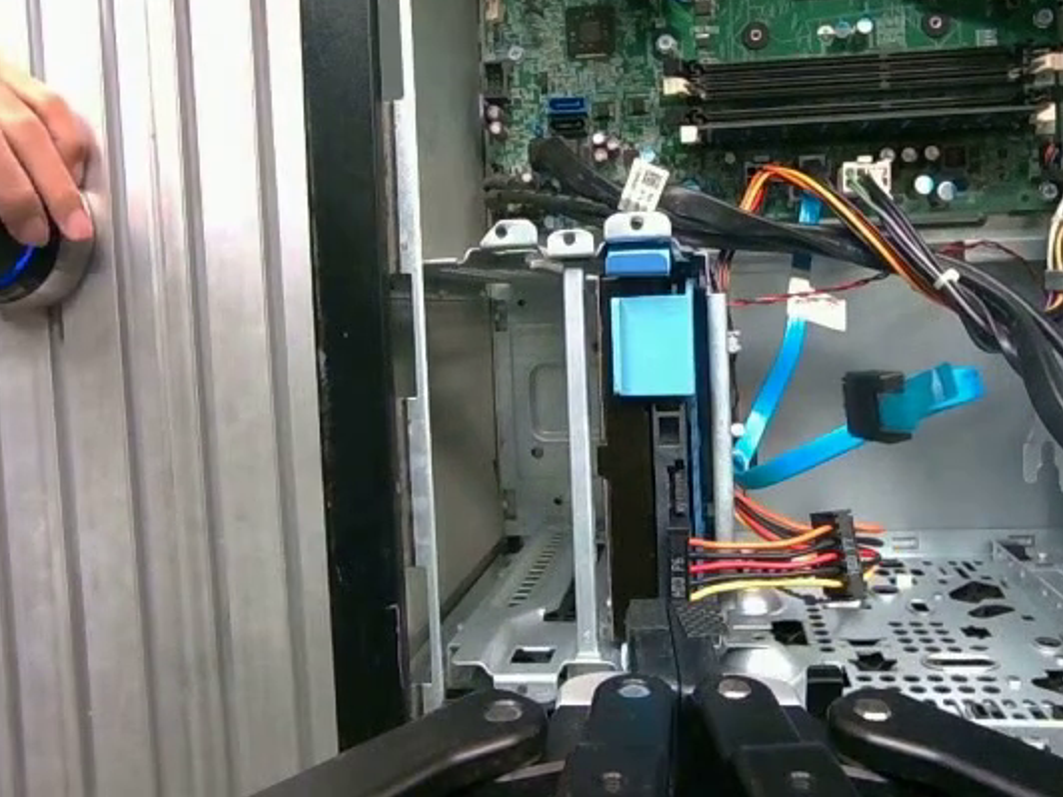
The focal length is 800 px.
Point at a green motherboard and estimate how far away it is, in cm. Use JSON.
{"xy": [780, 10], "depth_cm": 33.8}
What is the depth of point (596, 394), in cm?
21.8
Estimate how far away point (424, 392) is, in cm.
20.5
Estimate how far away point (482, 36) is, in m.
0.352
